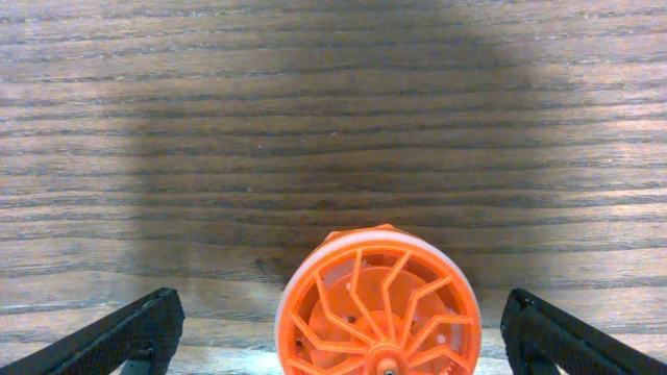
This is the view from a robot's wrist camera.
Question: The ribbed orange plastic wheel on the left side of the tool? Reply YES or NO.
Answer: NO.

